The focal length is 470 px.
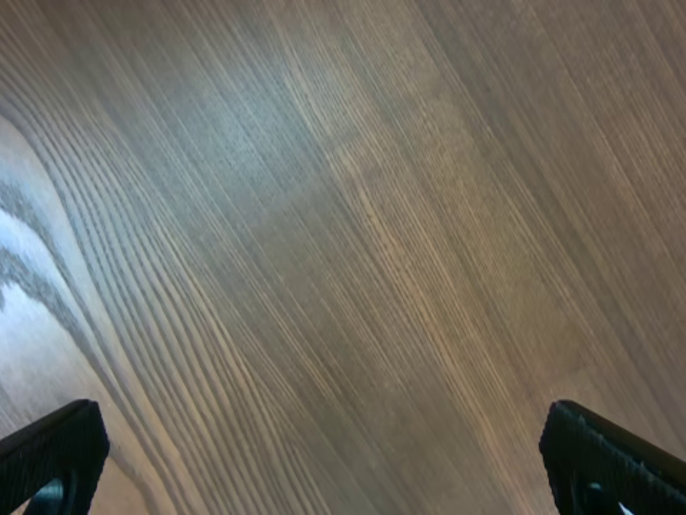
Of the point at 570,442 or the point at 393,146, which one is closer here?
the point at 570,442

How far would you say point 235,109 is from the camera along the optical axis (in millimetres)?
314

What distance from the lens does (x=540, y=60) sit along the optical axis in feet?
1.116

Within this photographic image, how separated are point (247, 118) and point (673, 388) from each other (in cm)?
38.2

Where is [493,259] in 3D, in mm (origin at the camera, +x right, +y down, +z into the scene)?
(110, 2, 342)

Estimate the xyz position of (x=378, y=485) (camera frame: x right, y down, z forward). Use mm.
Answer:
(25, 167, 339)

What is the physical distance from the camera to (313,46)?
319 mm

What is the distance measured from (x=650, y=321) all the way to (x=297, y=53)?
33.0 centimetres

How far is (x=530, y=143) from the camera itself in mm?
342

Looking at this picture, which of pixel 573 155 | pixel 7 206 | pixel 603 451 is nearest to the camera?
pixel 603 451

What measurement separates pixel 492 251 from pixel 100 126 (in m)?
0.285

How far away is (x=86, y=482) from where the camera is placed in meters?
0.087

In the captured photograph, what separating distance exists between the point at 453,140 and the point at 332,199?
0.319 feet

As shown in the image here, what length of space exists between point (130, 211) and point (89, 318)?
78 millimetres

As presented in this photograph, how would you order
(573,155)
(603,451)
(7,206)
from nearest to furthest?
1. (603,451)
2. (7,206)
3. (573,155)

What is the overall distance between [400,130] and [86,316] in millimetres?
252

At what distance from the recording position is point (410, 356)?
33.8 cm

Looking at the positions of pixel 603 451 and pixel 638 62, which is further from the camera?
pixel 638 62

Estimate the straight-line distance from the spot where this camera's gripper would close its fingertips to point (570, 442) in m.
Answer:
0.047

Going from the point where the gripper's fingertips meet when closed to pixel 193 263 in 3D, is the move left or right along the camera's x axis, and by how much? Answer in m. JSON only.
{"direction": "left", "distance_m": 0.099}

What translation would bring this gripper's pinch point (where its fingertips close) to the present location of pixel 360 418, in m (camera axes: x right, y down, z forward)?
(0.016, 0.082, 0.240)

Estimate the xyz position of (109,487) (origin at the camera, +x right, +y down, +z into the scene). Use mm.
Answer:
(-163, 160, 315)

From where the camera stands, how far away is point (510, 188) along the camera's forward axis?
341mm

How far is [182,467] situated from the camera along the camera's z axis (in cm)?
32.1

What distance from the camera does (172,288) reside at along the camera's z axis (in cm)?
31.4

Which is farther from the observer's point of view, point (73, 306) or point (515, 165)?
point (515, 165)

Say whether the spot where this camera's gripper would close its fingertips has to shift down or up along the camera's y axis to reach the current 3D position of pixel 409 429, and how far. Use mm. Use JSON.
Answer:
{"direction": "down", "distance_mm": 92}
